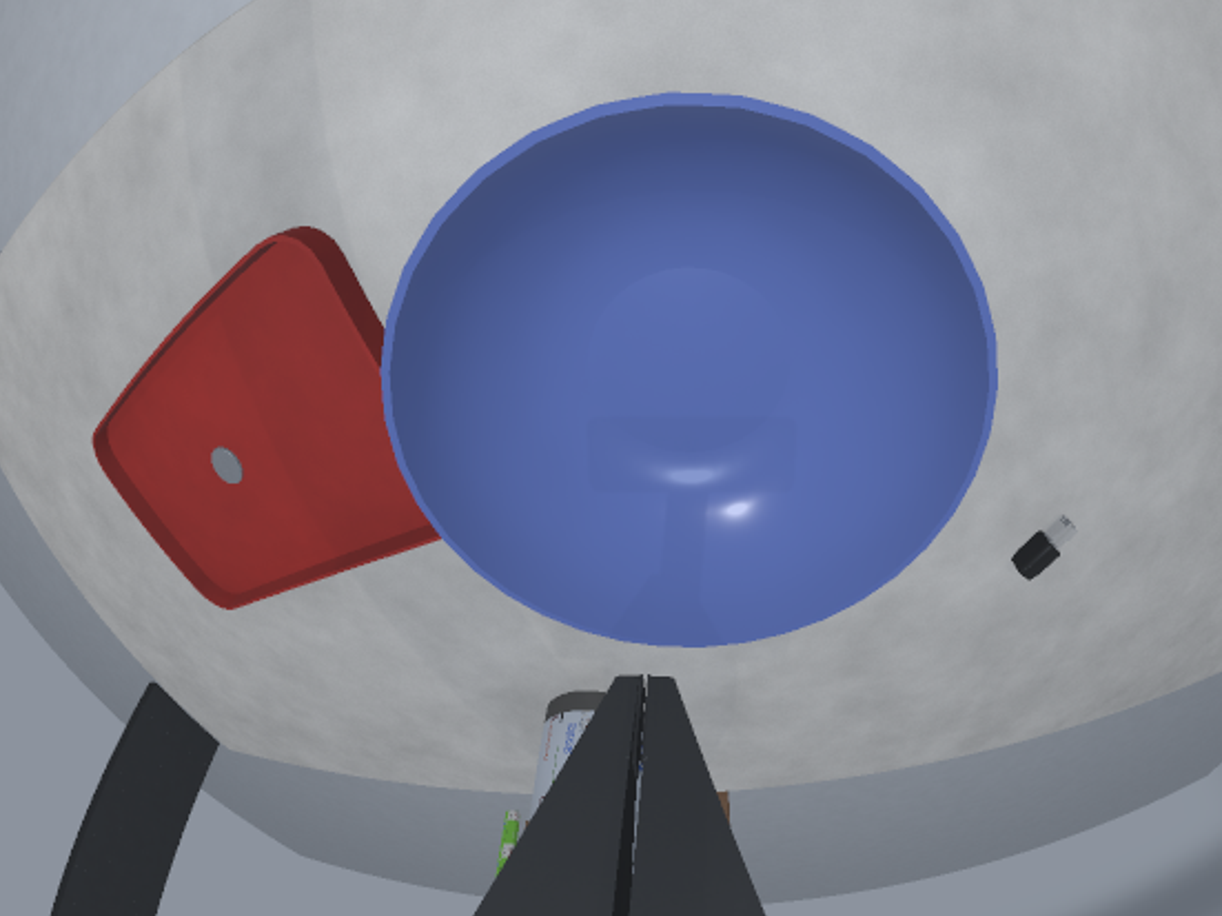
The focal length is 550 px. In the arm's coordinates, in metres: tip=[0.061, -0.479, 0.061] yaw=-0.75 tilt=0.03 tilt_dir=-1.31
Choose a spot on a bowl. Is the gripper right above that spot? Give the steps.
Bowl: pixel (688, 371)
Going straight down, the gripper lands at: (663, 407)
Gap right in the image ≈ 0.010 m
Gap up in the image ≈ 0.015 m
Image right, in the arm's axes = (cos(yaw), sin(yaw)) = (cos(-0.75), sin(-0.75)) = (0.732, -0.682)
Image up, in the arm's axes = (-sin(yaw), cos(yaw)) = (0.682, 0.732)
Move = gap right * image right + gap up * image up = 0.010 * (0.732, -0.682) + 0.015 * (0.682, 0.732) = (0.018, 0.004) m
Goal = tip + move = (0.061, -0.479) + (0.018, 0.004) = (0.079, -0.475) m
Length of the move = sqrt(0.018^2 + 0.004^2) = 0.018 m
Lined up (within 0.02 m)? 0.018 < 0.02, so yes
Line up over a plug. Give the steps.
Plug: pixel (1043, 548)
Going straight down, the gripper lands at: (663, 407)
Gap right in the image ≈ 0.190 m
Gap up in the image ≈ -0.070 m
Image right, in the arm's axes = (cos(yaw), sin(yaw)) = (cos(-0.75), sin(-0.75)) = (0.732, -0.682)
Image up, in the arm's axes = (-sin(yaw), cos(yaw)) = (0.682, 0.732)
Move = gap right * image right + gap up * image up = 0.190 * (0.732, -0.682) + (-0.070) * (0.682, 0.732) = (0.091, -0.181) m
Goal = tip + move = (0.061, -0.479) + (0.091, -0.181) = (0.152, -0.660) m
Length of the move = sqrt(0.091^2 + (-0.181)^2) = 0.203 m
Lined up before moving (within 0.02 m)? 0.203 >= 0.02, so no
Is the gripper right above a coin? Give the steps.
Coin: pixel (227, 464)
Going straight down, the gripper lands at: (663, 407)
Gap right in the image ≈ -0.228 m
Gap up in the image ≈ -0.017 m
Image right, in the arm's axes = (cos(yaw), sin(yaw)) = (cos(-0.75), sin(-0.75)) = (0.732, -0.682)
Image up, in the arm's axes = (-sin(yaw), cos(yaw)) = (0.682, 0.732)
Move = gap right * image right + gap up * image up = -0.228 * (0.732, -0.682) + (-0.017) * (0.682, 0.732) = (-0.178, 0.143) m
Goal = tip + move = (0.061, -0.479) + (-0.178, 0.143) = (-0.117, -0.336) m
Length of the move = sqrt((-0.178)^2 + 0.143^2) = 0.228 m
Lined up (within 0.02 m)? 0.228 >= 0.02, so no
